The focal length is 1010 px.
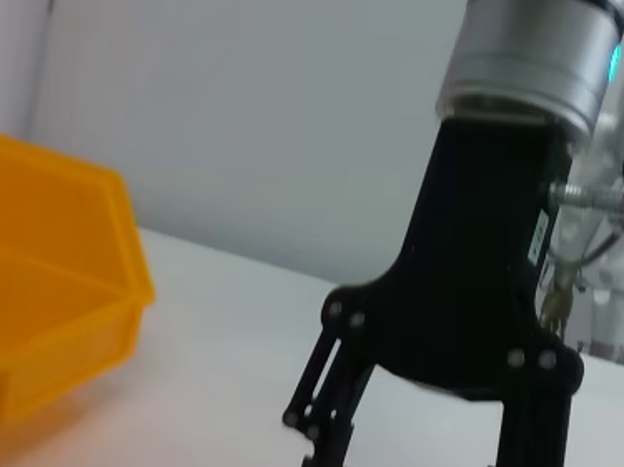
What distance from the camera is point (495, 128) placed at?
1.077ft

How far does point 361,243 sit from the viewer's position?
2.933 feet

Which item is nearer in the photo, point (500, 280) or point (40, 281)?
point (500, 280)

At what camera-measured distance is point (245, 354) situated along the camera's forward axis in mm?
666

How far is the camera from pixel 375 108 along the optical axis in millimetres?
866

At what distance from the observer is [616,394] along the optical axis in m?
0.76

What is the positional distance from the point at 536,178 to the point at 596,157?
215.0cm

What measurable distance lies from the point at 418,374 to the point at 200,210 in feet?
2.02

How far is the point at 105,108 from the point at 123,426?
452 millimetres

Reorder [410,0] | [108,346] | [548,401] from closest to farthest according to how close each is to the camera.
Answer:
[548,401] → [108,346] → [410,0]

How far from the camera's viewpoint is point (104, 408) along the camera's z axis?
546 millimetres

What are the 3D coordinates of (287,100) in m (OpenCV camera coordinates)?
(-0.022, -0.116, 0.882)

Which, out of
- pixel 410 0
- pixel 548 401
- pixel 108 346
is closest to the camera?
pixel 548 401

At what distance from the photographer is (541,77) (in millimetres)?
326

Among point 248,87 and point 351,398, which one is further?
point 248,87

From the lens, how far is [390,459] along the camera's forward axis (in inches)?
22.20

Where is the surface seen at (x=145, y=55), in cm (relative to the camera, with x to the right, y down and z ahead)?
(-14.7, -15.8, 90.1)

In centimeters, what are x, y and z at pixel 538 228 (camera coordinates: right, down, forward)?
(7.2, -0.2, 32.0)

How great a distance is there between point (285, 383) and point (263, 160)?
308 mm

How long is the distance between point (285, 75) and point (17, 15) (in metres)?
0.23

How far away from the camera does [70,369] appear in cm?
49.4

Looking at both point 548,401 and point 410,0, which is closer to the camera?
point 548,401

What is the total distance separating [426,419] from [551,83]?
34.9 centimetres
